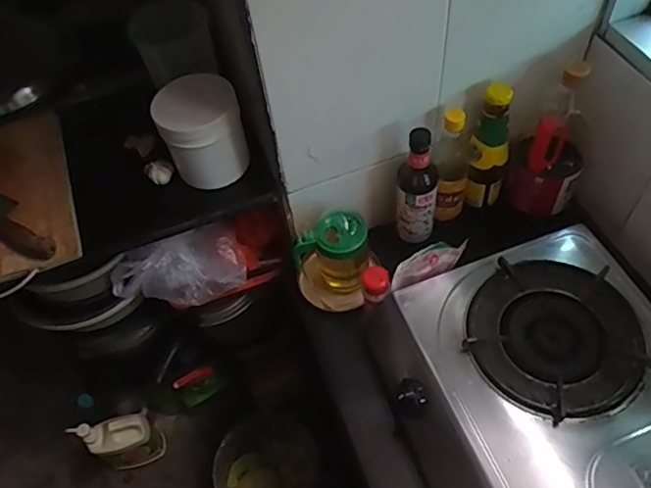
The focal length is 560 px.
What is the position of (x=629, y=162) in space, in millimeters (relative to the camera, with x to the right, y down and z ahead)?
(469, -126, 858)

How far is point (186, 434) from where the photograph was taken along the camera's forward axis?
1508mm

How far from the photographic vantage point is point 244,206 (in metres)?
0.890

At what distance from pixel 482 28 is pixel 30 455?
156.1 centimetres

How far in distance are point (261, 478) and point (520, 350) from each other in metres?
0.837

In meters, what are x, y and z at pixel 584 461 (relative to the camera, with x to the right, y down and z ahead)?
(0.318, 0.266, 0.684)

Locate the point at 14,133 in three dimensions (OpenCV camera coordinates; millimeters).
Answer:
(-590, -209, 1058)

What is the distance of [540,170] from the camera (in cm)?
91.0

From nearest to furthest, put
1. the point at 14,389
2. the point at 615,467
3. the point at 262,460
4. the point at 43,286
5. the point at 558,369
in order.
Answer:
the point at 615,467 < the point at 558,369 < the point at 43,286 < the point at 262,460 < the point at 14,389

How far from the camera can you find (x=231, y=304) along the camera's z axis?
1.186 meters

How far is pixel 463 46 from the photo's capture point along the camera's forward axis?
30.97 inches

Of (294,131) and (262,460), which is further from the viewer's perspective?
(262,460)

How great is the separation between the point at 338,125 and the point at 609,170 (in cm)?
44.5

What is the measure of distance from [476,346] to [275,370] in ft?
2.490

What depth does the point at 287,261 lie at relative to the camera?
1.053m

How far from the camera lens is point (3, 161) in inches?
41.89

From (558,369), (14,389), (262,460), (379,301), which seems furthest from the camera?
(14,389)

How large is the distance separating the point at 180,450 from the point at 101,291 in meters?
0.679

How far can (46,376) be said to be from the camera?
66.33 inches

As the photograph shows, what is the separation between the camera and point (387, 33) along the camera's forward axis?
2.453ft

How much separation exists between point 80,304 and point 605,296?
0.874m

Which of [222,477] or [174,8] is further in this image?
[222,477]

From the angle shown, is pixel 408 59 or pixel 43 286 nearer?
pixel 408 59
